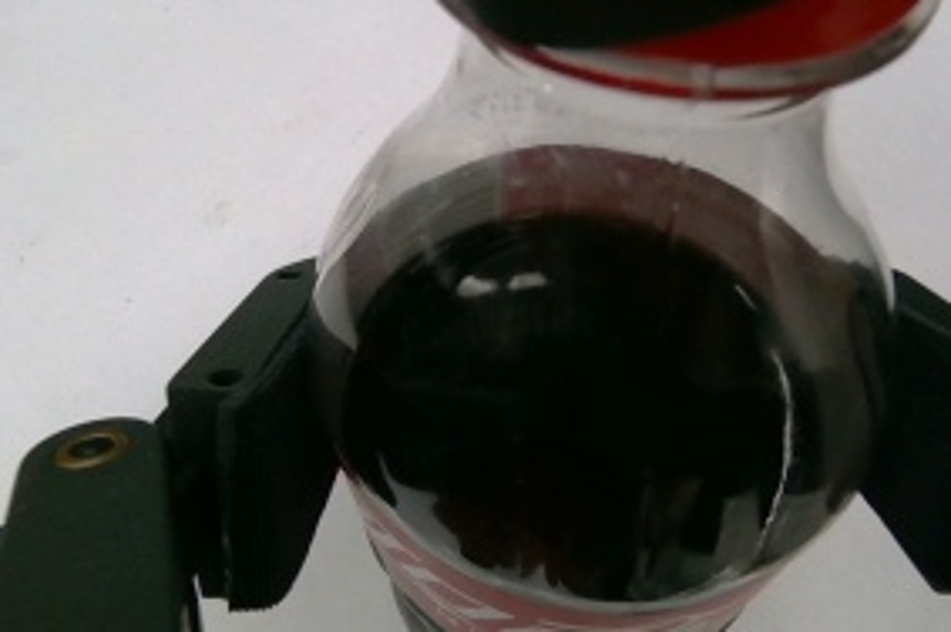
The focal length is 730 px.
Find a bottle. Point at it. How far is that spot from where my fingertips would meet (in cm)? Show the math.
Where the fingertips would meet: pixel (592, 309), depth ≈ 11.2 cm
Bottle: pixel (599, 321), depth ≈ 6.7 cm
Forward = object depth - fingertip depth = 6.7 - 11.2 = -4.5 cm
Right of the fingertips ≈ -0.3 cm
Down from the fingertips ≈ 0.0 cm
Distance = sqrt(forward^2 + right^2 + down^2) = sqrt((-4.5)^2 + (-0.3)^2 + 0.0^2) = 4.5 cm
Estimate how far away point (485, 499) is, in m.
0.071
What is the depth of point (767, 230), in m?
0.069
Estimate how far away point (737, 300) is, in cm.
6.8
